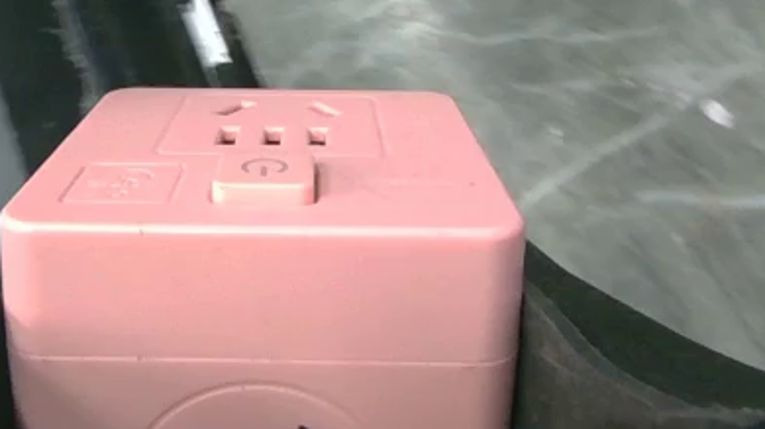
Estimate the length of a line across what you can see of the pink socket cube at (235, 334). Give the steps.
Actual span ≈ 5.6 cm
Opposite edges: (8, 334), (516, 334)
Apparent span = 516 − 8 = 508 px
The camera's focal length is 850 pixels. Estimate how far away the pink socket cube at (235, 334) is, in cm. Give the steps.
Distance = focal length × actual span ÷ apparent span = 850 × 5.6 ÷ 508 = 9.4 cm
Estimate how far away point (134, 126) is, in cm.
11.7
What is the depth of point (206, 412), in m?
0.09
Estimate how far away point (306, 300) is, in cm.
8.9
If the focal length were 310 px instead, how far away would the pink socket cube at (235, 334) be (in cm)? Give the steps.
Distance = focal length × actual span ÷ apparent span = 310 × 5.6 ÷ 508 = 3.4 cm
